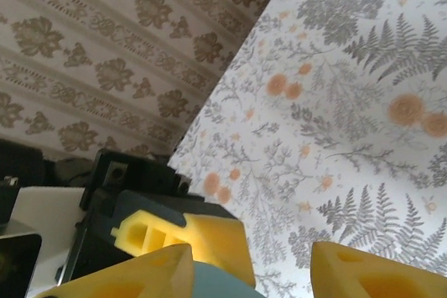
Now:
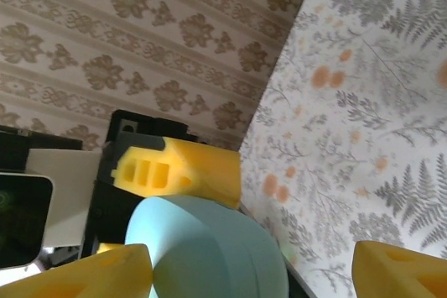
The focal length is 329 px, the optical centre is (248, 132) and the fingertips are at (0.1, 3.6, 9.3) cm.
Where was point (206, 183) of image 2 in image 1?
[228, 264]
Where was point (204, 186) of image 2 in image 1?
[226, 267]
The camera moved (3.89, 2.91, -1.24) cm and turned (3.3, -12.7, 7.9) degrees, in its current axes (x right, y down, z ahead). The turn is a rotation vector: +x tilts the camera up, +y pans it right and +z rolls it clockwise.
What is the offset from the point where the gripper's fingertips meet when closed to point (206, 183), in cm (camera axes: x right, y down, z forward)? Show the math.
Same point in image 1: (228, 264)
Lens distortion: small
Corrected for the turn = (228, 264) rotated by (-3.3, 12.7, -7.9) degrees = (322, 286)
Disparity in x = 322 - 206 = 116 px
Pixels from centre = 322 - 248 = 74 px
Depth = (focal length * move right - pixels from centre * move ahead) / disparity = (329 * 3.89 - 74 * (-1.24)) / 116 = (1279.81 - (-91.76)) / 116 = 1371.57 / 116 = 11.8 cm
Right of the camera = (x - centre x) * depth / focal length = (206 - 248) * 11.8 / 329 = -1.5 cm
Down from the camera = (y - centre y) * depth / focal length = (183 - 132) * 11.8 / 329 = 1.8 cm
From the fingertips = (right, down, depth) - fingertips = (-1.5, 1.8, 11.8) - (0.1, 3.6, 9.3) = (-1.6, -1.8, 2.5) cm
Between the fingers? no
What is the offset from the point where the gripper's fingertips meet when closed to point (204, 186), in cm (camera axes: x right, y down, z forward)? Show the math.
Same point in image 1: (226, 267)
Lens distortion: small
Corrected for the turn = (226, 267) rotated by (-3.3, 12.7, -7.9) degrees = (321, 289)
Disparity in x = 321 - 204 = 117 px
Pixels from centre = 321 - 248 = 73 px
Depth = (focal length * move right - pixels from centre * move ahead) / disparity = (329 * 3.89 - 73 * (-1.24)) / 117 = (1279.81 - (-90.52)) / 117 = 1370.33 / 117 = 11.7 cm
Right of the camera = (x - centre x) * depth / focal length = (204 - 248) * 11.7 / 329 = -1.6 cm
Down from the camera = (y - centre y) * depth / focal length = (186 - 132) * 11.7 / 329 = 1.9 cm
From the fingertips = (right, down, depth) - fingertips = (-1.6, 1.9, 11.7) - (0.1, 3.6, 9.3) = (-1.7, -1.7, 2.4) cm
Between the fingers? no
